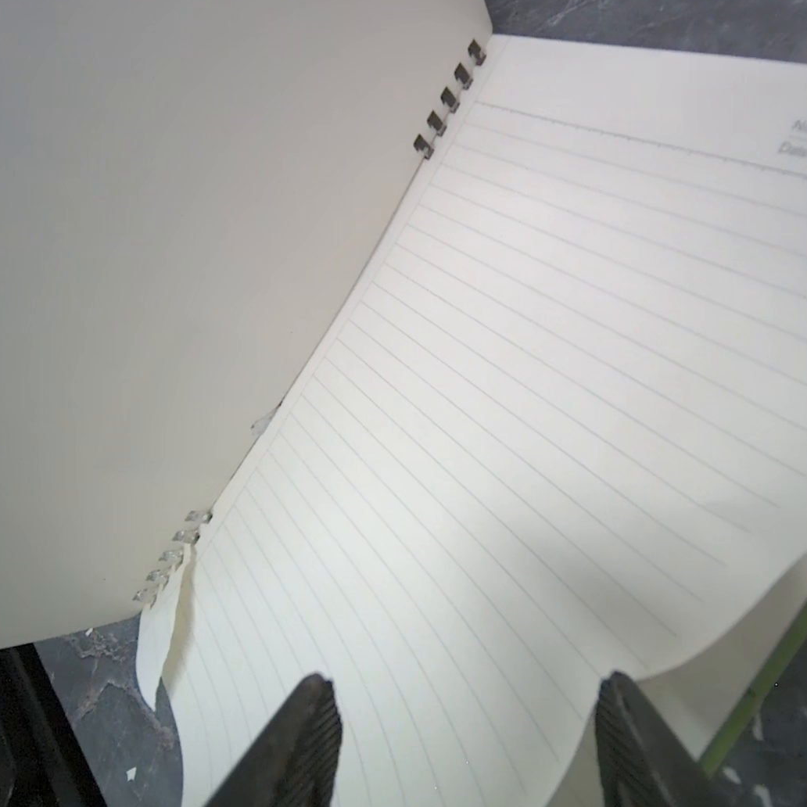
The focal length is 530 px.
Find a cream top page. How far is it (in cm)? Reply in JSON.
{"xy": [697, 267], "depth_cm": 13.6}
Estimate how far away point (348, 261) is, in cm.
19.9
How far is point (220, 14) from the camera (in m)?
0.133
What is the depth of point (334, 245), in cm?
19.1
